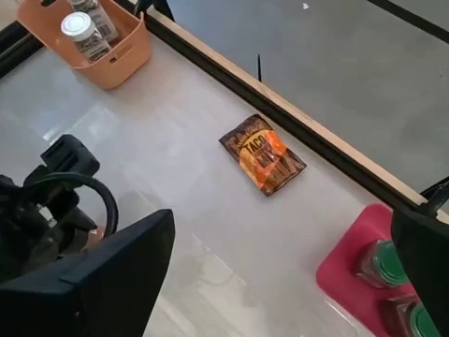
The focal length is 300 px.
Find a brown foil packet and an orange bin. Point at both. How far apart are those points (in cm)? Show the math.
Brown foil packet: at (271, 164), depth ~ 45.3 cm
Orange bin: at (108, 71), depth ~ 48.8 cm
Offset across the image ~ 30.2 cm
Depth offset = 48.8 - 45.3 = 3.5 cm
Straight-line distance = sqrt(offset across the image**2 + depth offset**2) = sqrt(30.2**2 + 3.5**2) = 30.4 cm
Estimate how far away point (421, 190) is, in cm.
130.6
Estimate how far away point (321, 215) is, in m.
0.437
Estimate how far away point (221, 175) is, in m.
0.467
